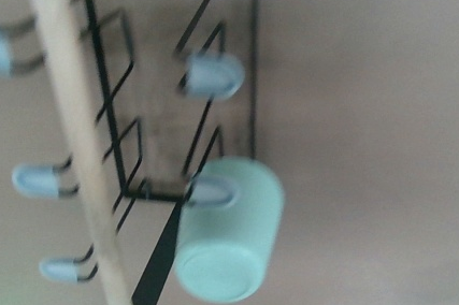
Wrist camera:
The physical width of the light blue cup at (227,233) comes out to 7 centimetres.
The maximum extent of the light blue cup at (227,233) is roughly 11 centimetres.
